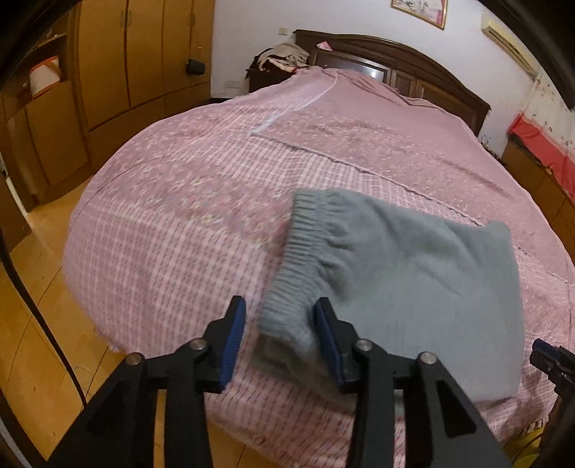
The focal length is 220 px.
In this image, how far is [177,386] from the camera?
0.182 ft

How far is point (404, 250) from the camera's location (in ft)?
0.531

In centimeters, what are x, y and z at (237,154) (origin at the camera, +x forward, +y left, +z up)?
(25.3, 5.0, 11.1)

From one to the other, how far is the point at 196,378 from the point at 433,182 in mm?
383

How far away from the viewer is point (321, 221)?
156 mm

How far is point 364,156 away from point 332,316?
27.6 centimetres

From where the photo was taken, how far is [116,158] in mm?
216

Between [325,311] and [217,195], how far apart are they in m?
0.160

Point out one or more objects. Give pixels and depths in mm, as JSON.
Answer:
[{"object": "grey pants", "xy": [395, 274], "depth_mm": 153}, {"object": "pink bedspread", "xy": [180, 216], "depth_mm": 191}]

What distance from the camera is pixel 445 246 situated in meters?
0.161

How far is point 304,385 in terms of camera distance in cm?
12.0

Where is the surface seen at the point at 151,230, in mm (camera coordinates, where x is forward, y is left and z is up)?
(183, 117, 15)

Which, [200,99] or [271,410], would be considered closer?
[271,410]

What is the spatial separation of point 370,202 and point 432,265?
78 mm

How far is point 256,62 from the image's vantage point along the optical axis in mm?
1453

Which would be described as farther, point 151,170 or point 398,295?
point 151,170

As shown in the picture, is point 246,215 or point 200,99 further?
point 200,99

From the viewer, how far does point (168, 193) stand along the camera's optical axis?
20.1cm
